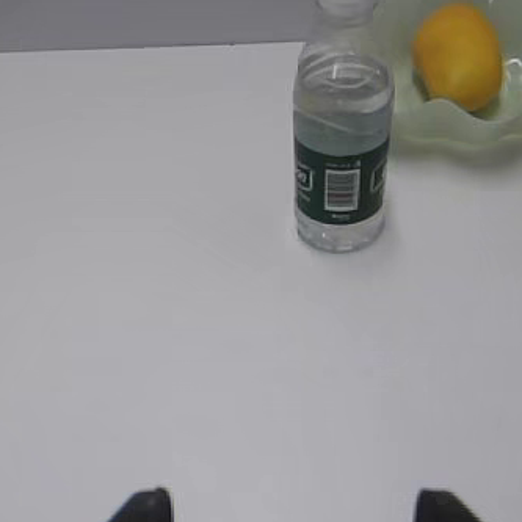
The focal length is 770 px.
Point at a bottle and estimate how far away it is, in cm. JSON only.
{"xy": [342, 140], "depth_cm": 44.5}
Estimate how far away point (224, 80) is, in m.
0.653
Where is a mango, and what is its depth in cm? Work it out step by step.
Location: (458, 54)
Endpoints: (411, 61), (503, 61)
Apparent size = 503 - 411 = 92 px
Actual size ≈ 7.4 cm
Depth = focal length * actual size / apparent size = 770 * 7.4 / 92 = 61.9 cm
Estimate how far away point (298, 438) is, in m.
0.408
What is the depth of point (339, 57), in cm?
42.8
